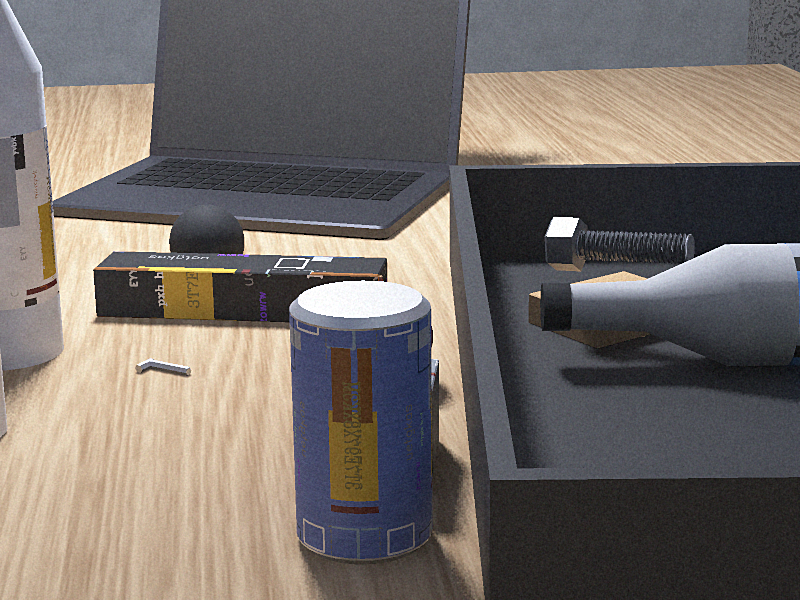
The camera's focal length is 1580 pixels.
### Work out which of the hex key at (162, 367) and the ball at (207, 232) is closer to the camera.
hex key

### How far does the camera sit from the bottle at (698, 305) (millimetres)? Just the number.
960

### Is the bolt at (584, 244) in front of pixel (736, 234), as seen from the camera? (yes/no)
yes

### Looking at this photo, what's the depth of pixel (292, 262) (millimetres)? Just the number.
1113

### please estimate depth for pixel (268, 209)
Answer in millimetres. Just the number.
1359

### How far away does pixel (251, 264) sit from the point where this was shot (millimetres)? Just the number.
1109

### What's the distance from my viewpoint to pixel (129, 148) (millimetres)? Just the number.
1670

